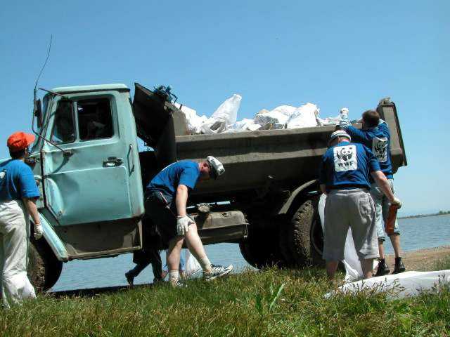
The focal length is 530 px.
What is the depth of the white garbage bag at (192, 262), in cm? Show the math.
Edges: (189, 250), (187, 277)
Physical size: about 33.7 cm
Size in the image = sqrt((189 - 187)^2 + (277 - 250)^2) = 27 px
Distance from the camera = focal length * physical size / size in the image = 530 * 33.7 / 27 = 661.5 cm
